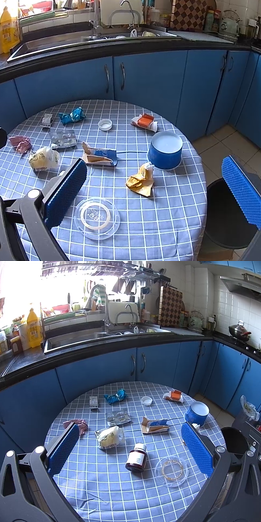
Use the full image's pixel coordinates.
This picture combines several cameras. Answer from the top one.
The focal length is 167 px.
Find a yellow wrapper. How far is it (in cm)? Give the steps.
Location: (141, 179)
Edges: (128, 177), (154, 180)
Span in the image = √((154 - 128)² + (180 - 177)²) = 26 px
True span ≈ 5.2 cm
Depth = focal length · true span / span in the image = 167 · 5.2 / 26 = 33.4 cm
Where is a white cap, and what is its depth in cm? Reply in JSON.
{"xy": [105, 124], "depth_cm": 46.0}
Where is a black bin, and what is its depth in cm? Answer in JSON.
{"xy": [230, 213], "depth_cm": 47.9}
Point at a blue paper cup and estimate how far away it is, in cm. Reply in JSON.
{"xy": [165, 150], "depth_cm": 33.9}
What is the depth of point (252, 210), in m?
0.07
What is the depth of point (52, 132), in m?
0.41
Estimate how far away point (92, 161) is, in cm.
34.0
